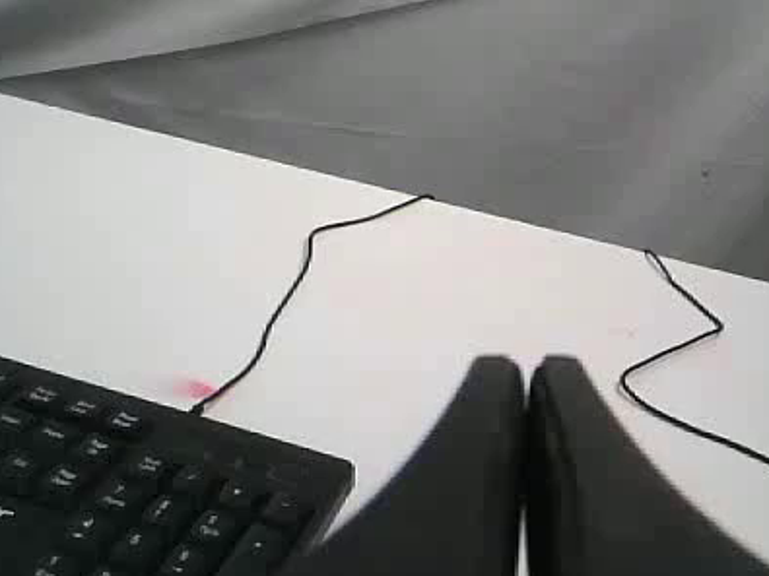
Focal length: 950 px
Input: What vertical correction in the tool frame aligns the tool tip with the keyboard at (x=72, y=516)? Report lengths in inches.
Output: 6.1 inches down
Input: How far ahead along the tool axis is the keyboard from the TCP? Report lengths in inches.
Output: about 7.5 inches
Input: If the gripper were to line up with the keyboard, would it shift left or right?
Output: left
